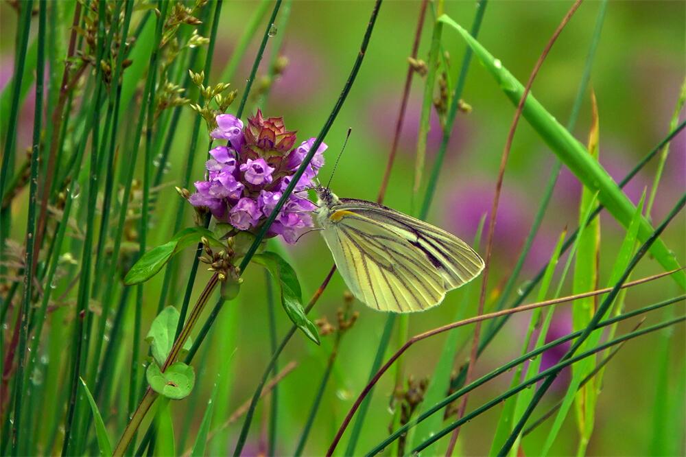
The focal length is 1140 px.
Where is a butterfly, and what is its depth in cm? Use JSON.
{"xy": [393, 254], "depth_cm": 18.7}
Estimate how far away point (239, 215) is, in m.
0.122
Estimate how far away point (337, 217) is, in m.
0.175
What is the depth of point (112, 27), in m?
0.131
